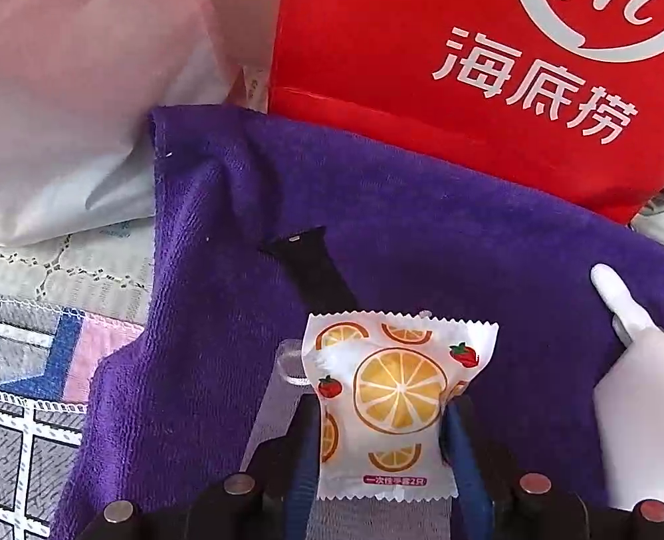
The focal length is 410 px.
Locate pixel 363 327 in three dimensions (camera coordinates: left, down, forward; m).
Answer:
(-0.010, 0.019, 0.132)

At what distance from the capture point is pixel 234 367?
0.138 meters

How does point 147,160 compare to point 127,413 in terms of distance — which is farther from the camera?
point 147,160

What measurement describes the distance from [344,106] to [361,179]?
1.36 inches

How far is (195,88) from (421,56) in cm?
9.4

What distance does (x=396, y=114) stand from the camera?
173 millimetres

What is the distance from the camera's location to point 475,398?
6.30 inches

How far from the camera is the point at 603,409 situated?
0.161 m

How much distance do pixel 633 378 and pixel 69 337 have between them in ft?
0.858

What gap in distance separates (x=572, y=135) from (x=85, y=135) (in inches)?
8.06

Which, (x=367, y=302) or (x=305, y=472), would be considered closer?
(x=305, y=472)

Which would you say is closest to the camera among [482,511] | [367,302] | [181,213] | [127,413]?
[482,511]

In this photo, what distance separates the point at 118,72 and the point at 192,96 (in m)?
0.042

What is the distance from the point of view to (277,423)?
0.131 meters

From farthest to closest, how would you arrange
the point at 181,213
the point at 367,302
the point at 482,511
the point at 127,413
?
the point at 367,302 > the point at 181,213 > the point at 127,413 > the point at 482,511

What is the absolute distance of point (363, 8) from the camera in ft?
0.432

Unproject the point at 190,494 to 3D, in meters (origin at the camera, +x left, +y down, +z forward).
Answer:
(0.044, 0.065, 0.104)

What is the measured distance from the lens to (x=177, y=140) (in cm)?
14.1

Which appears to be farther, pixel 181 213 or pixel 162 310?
pixel 181 213

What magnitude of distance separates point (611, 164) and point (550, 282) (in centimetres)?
7.4

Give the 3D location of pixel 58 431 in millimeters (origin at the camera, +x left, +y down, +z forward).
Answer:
(110, 59, 125)

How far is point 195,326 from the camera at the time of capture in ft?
0.436

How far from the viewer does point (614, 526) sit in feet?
0.181
